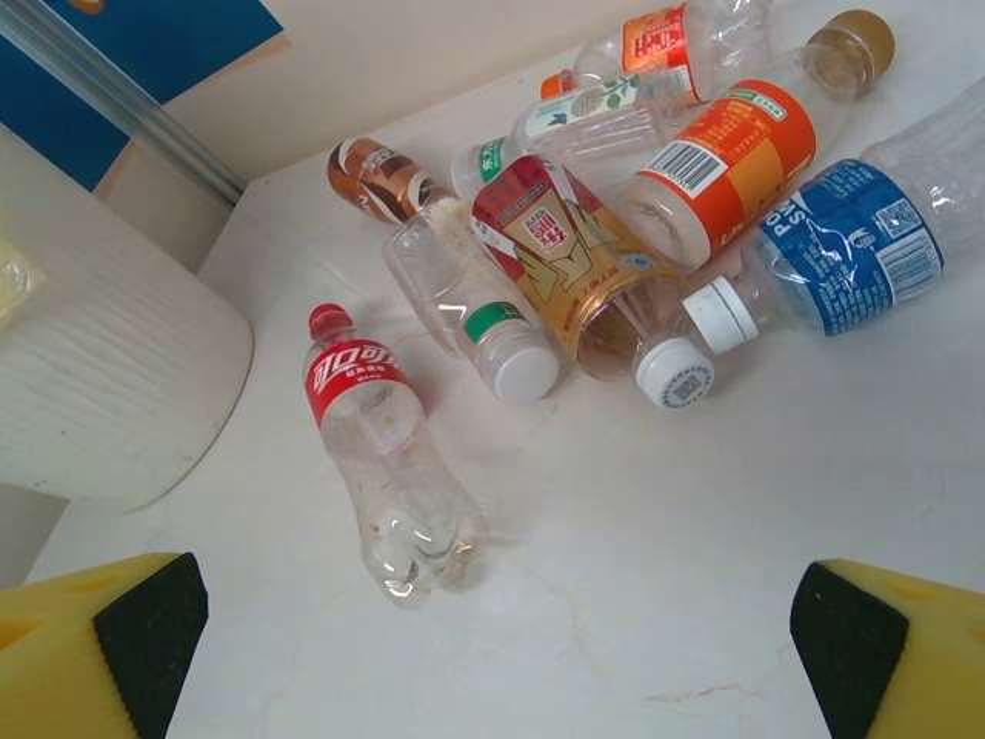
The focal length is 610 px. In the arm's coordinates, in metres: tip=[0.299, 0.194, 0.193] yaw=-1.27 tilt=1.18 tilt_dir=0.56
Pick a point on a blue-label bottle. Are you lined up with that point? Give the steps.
Blue-label bottle: pixel (847, 247)
Where the gripper would land, going straight down: (757, 717)
Error right in the image ≈ 0.082 m
Error up in the image ≈ 0.146 m
Image right, in the arm's axes = (cos(yaw), sin(yaw)) = (cos(-1.27), sin(-1.27)) = (0.296, -0.955)
Image up, in the arm's axes = (-sin(yaw), cos(yaw)) = (0.955, 0.296)
Move = error right × image right + error up × image up = 0.082 × (0.296, -0.955) + 0.146 × (0.955, 0.296) = (0.164, -0.035) m
Goal = tip + move = (0.299, 0.194) + (0.164, -0.035) = (0.463, 0.159) m
Length of the move = √(0.164² + (-0.035)²) = 0.168 m
Lined up (within 0.02 m)? 0.168 ≥ 0.02, so no
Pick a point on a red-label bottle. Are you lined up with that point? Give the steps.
Red-label bottle: pixel (379, 447)
Where the gripper would land, going straight down: (757, 717)
Error right in the image ≈ -0.151 m
Error up in the image ≈ 0.130 m
Image right, in the arm's axes = (cos(yaw), sin(yaw)) = (cos(-1.27), sin(-1.27)) = (0.296, -0.955)
Image up, in the arm's axes = (-sin(yaw), cos(yaw)) = (0.955, 0.296)
Move = error right × image right + error up × image up = -0.151 × (0.296, -0.955) + 0.130 × (0.955, 0.296) = (0.079, 0.183) m
Goal = tip + move = (0.299, 0.194) + (0.079, 0.183) = (0.378, 0.377) m
Length of the move = √(0.079² + 0.183²) = 0.199 m
Lined up (within 0.02 m)? 0.199 ≥ 0.02, so no
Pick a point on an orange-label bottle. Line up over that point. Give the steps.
Orange-label bottle: pixel (716, 162)
Where the gripper would land, going straight down: (757, 717)
Error right in the image ≈ 0.049 m, after correcting for the viewing angle (in raw pixels, the point is left of the landing spot)
Error up in the image ≈ 0.220 m
Image right, in the arm's axes = (cos(yaw), sin(yaw)) = (cos(-1.27), sin(-1.27)) = (0.296, -0.955)
Image up, in the arm's axes = (-sin(yaw), cos(yaw)) = (0.955, 0.296)
Move = error right × image right + error up × image up = 0.049 × (0.296, -0.955) + 0.220 × (0.955, 0.296) = (0.225, 0.018) m
Goal = tip + move = (0.299, 0.194) + (0.225, 0.018) = (0.524, 0.212) m
Length of the move = √(0.225² + 0.018²) = 0.226 m
Lined up already (within 0.02 m)? 0.226 ≥ 0.02, so no
